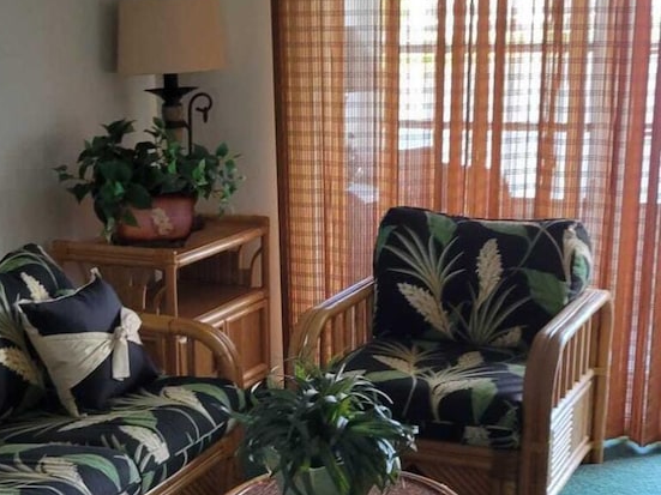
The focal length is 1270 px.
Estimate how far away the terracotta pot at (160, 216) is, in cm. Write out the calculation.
Edge pixels: (119, 222), (195, 217)
Actual size ≈ 24.7 cm
Apparent size = √((195 - 119)² + (222 - 217)²) = 76 px
Distance = focal length · actual size / apparent size = 1270 · 24.7 / 76 = 412.8 cm
